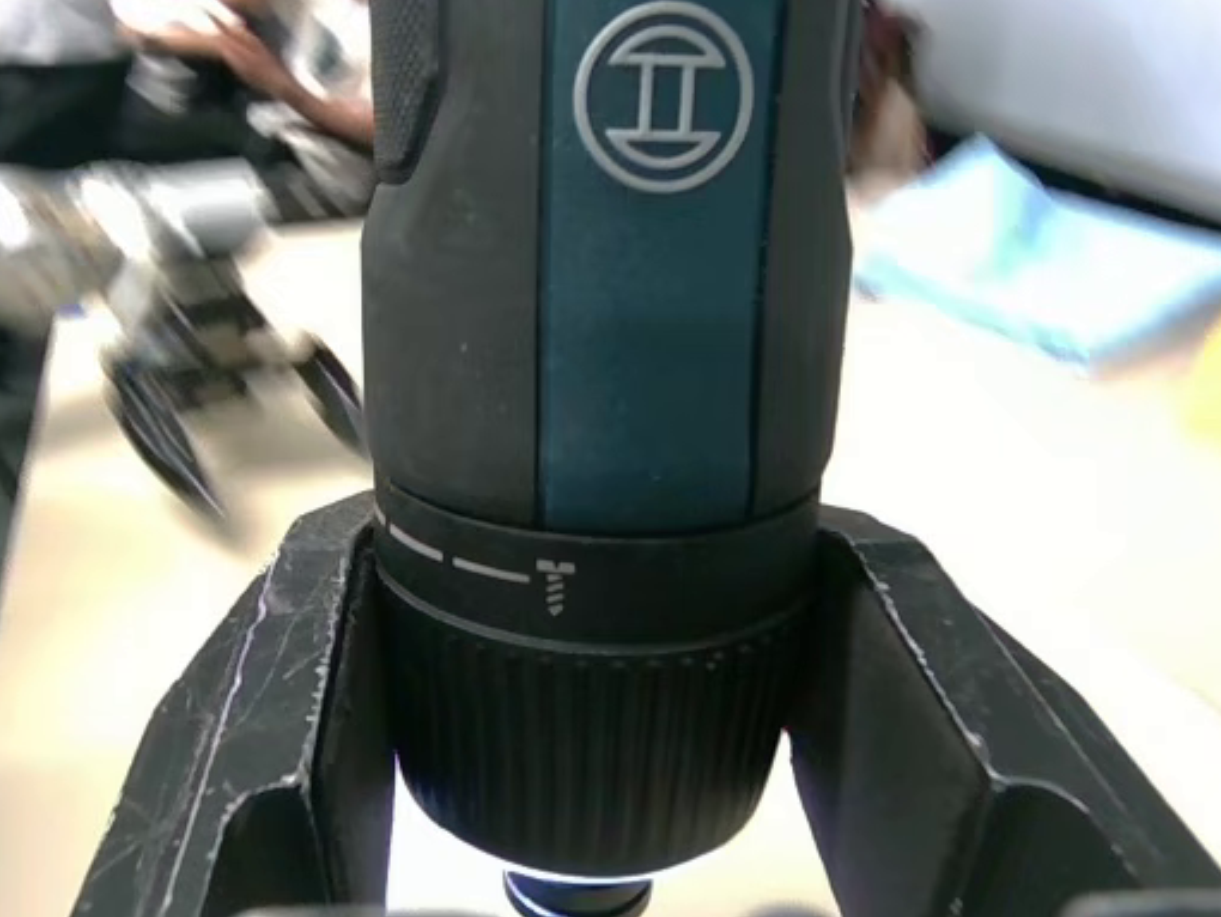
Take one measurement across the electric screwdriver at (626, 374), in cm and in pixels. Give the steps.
True span ≈ 3.6 cm
Endpoints: (368, 371), (837, 377)
Apparent span = √((837 - 368)² + (377 - 371)²) = 469 px
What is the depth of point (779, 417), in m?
0.068
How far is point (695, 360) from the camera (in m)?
0.065
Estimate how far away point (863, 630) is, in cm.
7.2
